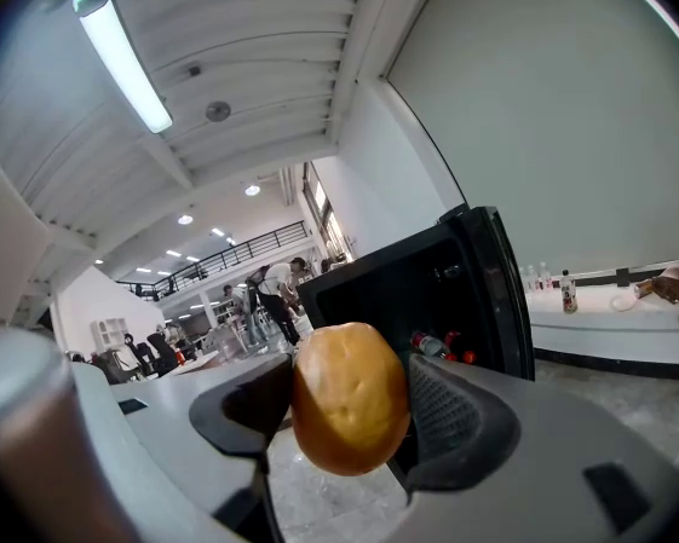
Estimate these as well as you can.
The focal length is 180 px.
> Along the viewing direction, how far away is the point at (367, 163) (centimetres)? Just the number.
190.4
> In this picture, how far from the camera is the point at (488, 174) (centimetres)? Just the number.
96.2
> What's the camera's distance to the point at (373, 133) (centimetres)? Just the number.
155.4
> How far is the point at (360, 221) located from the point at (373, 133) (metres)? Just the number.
1.365
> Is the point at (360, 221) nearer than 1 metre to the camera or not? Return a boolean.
False
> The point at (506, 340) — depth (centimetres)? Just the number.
27.4
